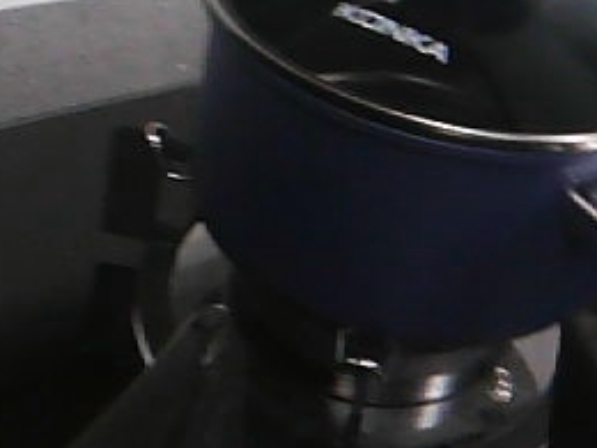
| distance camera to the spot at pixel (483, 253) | 318 mm |
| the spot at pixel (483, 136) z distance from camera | 288 mm |
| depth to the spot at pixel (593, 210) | 299 mm |
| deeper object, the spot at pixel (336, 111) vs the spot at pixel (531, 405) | the spot at pixel (531, 405) |
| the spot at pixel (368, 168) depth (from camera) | 311 mm |
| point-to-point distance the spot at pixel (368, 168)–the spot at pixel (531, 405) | 131 mm |
